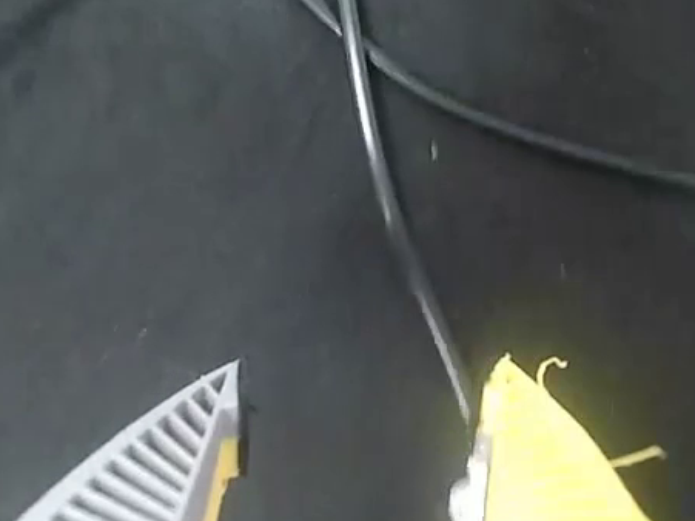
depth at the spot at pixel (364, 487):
19.1 cm
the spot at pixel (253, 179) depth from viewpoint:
19.1 cm
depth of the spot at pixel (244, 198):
19.1 cm
